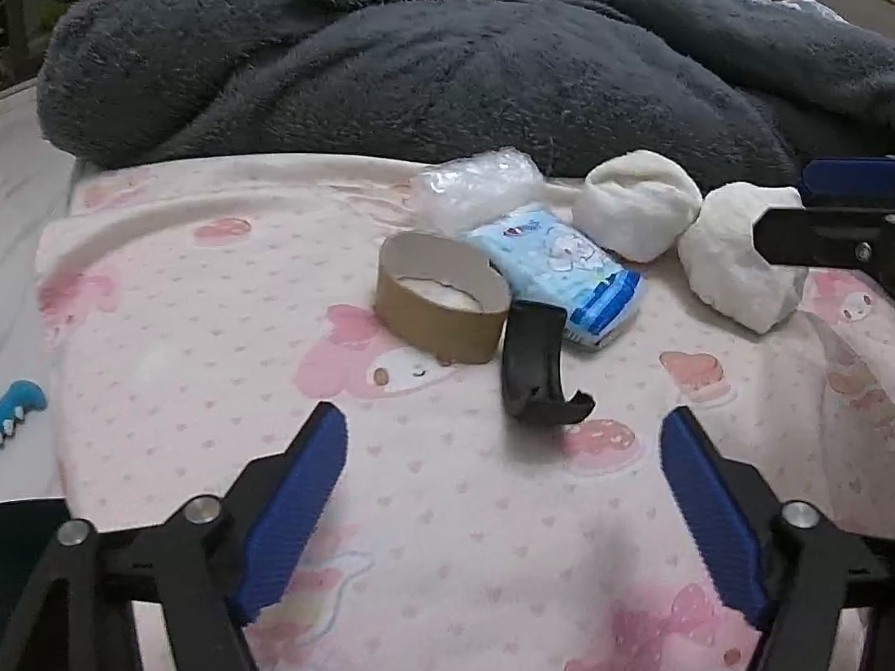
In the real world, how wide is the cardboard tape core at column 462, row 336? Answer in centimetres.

Approx. 5 centimetres.

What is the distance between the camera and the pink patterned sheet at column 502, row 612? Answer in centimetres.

Approx. 11 centimetres.

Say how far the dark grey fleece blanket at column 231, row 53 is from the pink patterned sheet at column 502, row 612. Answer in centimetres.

Approx. 28 centimetres.

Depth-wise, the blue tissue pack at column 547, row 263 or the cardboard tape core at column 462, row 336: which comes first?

The cardboard tape core.

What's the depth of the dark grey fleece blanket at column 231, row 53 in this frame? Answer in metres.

Approx. 0.23 metres.

